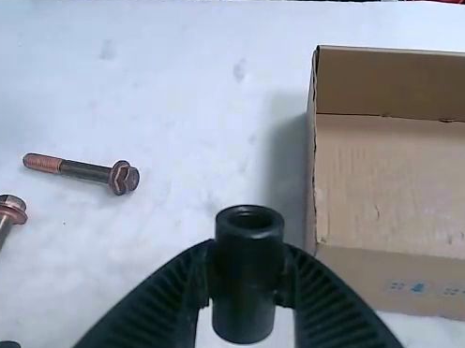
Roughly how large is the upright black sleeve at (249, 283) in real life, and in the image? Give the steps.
Actual size ≈ 4.1 cm
Edges: (249, 205), (249, 343)
Apparent size = 343 - 205 = 138 px
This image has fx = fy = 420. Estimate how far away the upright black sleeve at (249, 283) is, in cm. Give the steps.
Depth = focal length × actual size / apparent size = 420 × 4.1 / 138 = 12.5 cm
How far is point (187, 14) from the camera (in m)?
0.371
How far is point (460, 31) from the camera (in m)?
0.353
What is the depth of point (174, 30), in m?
0.353
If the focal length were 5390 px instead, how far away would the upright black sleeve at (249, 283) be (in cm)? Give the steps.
Depth = focal length × actual size / apparent size = 5390 × 4.1 / 138 = 160.1 cm
